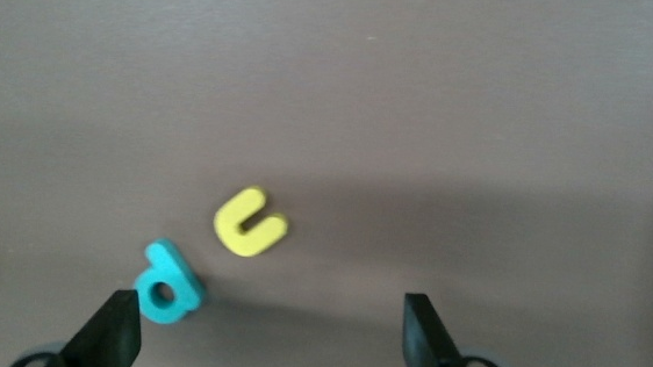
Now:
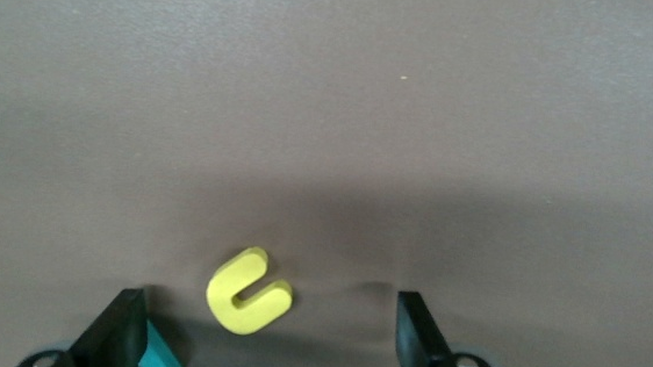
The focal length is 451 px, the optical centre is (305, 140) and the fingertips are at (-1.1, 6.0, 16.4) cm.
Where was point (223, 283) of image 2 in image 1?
[229, 215]
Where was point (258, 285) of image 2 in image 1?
[258, 216]
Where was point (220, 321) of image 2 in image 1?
[227, 246]
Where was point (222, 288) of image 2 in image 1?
[228, 219]
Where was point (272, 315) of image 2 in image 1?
[271, 239]
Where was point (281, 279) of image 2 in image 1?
[278, 212]
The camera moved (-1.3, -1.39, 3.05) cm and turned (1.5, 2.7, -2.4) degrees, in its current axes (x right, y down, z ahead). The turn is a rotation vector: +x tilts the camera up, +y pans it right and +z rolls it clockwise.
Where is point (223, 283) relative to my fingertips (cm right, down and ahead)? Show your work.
In image 1: (229, 215)
Lens distortion: small
Without the rotation = (229, 215) rotated by (-1.5, -2.7, 2.4) degrees = (203, 224)
Parallax in y = 224 - 283 = -59 px
Pixels from centre = 224 - 140 = 84 px
Depth = (focal length × move down - pixels from centre × move ahead) / parallax = (451 × (-1.39) - 84 × 3.05) / (-59) = (-626.89 - 256.2) / (-59) = -883.09 / (-59) = 15.0 cm
Right of the camera = (x - centre x) × depth / focal length = (223 - 305) × 15.0 / 451 = -2.7 cm
Down from the camera = (y - centre y) × depth / focal length = (283 - 140) × 15.0 / 451 = 4.8 cm
From the fingertips = (right, down, depth) - fingertips = (-2.7, 4.8, 15.0) - (-1.1, 6.0, 16.4) = (-1.6, -1.2, -1.4) cm
Between the fingers? maybe
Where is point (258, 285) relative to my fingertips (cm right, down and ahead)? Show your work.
In image 1: (258, 216)
Lens distortion: small
Without the rotation = (258, 216) rotated by (-1.5, -2.7, 2.4) degrees = (233, 226)
Parallax in y = 226 - 285 = -59 px
Pixels from centre = 226 - 140 = 86 px
Depth = (focal length × move down - pixels from centre × move ahead) / parallax = (451 × (-1.39) - 86 × 3.05) / (-59) = (-626.89 - 262.3) / (-59) = -889.19 / (-59) = 15.1 cm
Right of the camera = (x - centre x) × depth / focal length = (258 - 305) × 15.1 / 451 = -1.6 cm
Down from the camera = (y - centre y) × depth / focal length = (285 - 140) × 15.1 / 451 = 4.9 cm
From the fingertips = (right, down, depth) - fingertips = (-1.6, 4.9, 15.1) - (-1.1, 6.0, 16.4) = (-0.5, -1.1, -1.3) cm
Between the fingers? maybe
